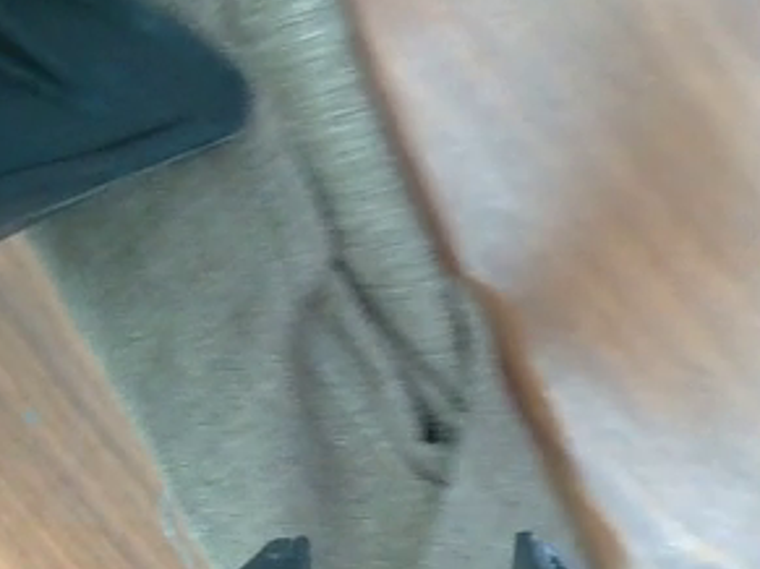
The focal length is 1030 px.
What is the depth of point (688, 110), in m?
0.189
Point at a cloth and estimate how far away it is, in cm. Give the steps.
Pixel: (267, 301)
Opposite edges: (74, 318), (402, 175)
Size in pixels = √((402 − 74)² + (318 − 175)²) = 358 px
Actual size ≈ 7.7 cm
Distance from the camera = focal length × actual size ÷ size in pixels = 1030 × 7.7 ÷ 358 = 22.2 cm
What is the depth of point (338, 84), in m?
0.203
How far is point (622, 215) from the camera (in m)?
0.199
